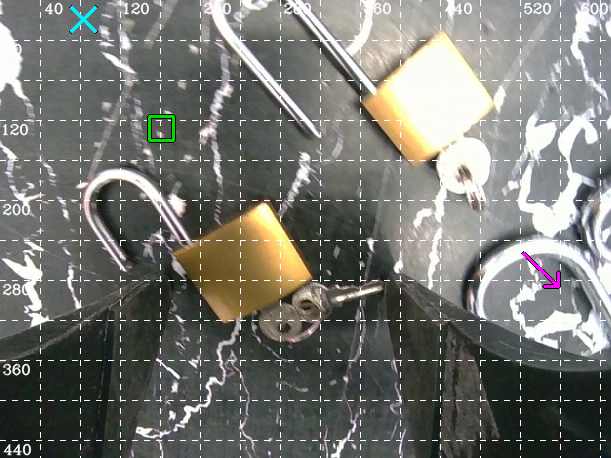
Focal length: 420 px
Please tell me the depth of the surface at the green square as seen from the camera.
133 millimetres

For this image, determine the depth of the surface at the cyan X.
122 millimetres

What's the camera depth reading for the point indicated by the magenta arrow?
157 millimetres

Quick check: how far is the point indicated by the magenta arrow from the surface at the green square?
154 millimetres

